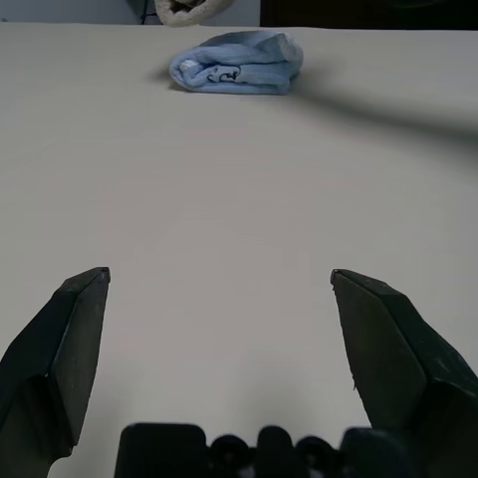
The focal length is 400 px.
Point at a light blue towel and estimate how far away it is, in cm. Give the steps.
Position in the image: (235, 62)
Edges: (171, 62), (302, 62)
Apparent size = 302 - 171 = 131 px
True size ≈ 16.3 cm
Distance = focal length * true size / apparent size = 400 * 16.3 / 131 = 49.8 cm
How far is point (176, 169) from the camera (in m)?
0.358
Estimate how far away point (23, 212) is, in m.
0.326
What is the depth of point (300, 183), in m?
0.325
